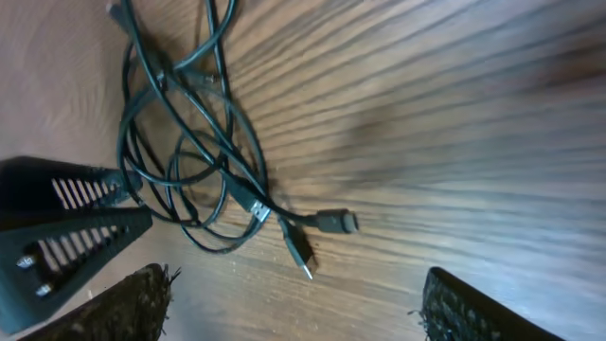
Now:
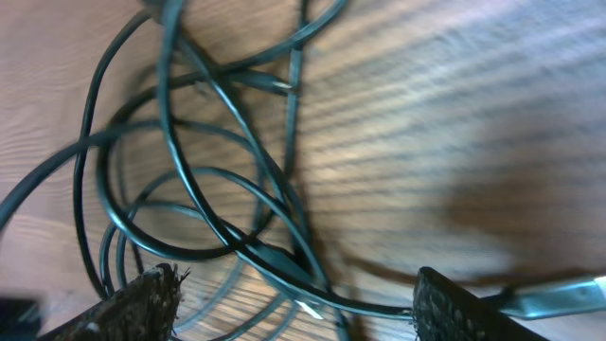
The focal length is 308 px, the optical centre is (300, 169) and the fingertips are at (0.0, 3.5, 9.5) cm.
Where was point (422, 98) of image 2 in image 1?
[294, 66]
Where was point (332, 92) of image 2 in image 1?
[245, 69]
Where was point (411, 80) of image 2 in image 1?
[285, 55]
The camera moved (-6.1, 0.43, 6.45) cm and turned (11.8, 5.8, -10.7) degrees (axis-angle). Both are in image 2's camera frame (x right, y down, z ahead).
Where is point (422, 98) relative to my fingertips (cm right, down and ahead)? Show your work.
In image 1: (294, 66)
Lens distortion: small
With the camera's turn undone = (294, 66) rotated by (-11.8, -5.8, 10.7) degrees = (276, 130)
Shift in x = 276 - 422 = -146 px
Pixels from centre = 276 - 300 = -24 px
Depth = (focal length * move right - pixels from centre * move ahead) / shift = (308 * (-6.1) - (-24) * 6.45) / (-146) = (-1878.8 - (-154.8)) / (-146) = -1724 / (-146) = 11.8 cm
Right of the camera = (x - centre x) * depth / focal length = (422 - 300) * 11.8 / 308 = 4.7 cm
Down from the camera = (y - centre y) * depth / focal length = (98 - 169) * 11.8 / 308 = -2.7 cm
From the fingertips = (right, down, depth) - fingertips = (4.7, -2.7, 11.8) - (0.0, 3.5, 9.5) = (4.7, -6.2, 2.3) cm
Between the fingers? no
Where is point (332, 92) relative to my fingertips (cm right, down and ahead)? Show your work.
In image 1: (245, 69)
Lens distortion: small
With the camera's turn undone = (245, 69) rotated by (-11.8, -5.8, 10.7) degrees = (229, 123)
Shift in x = 229 - 332 = -103 px
Pixels from centre = 229 - 300 = -71 px
Depth = (focal length * move right - pixels from centre * move ahead) / shift = (308 * (-6.1) - (-71) * 6.45) / (-103) = (-1878.8 - (-457.95)) / (-103) = -1420.85 / (-103) = 13.8 cm
Right of the camera = (x - centre x) * depth / focal length = (332 - 300) * 13.8 / 308 = 1.4 cm
Down from the camera = (y - centre y) * depth / focal length = (92 - 169) * 13.8 / 308 = -3.5 cm
From the fingertips = (right, down, depth) - fingertips = (1.4, -3.5, 13.8) - (0.0, 3.5, 9.5) = (1.4, -7.0, 4.3) cm
Between the fingers? no
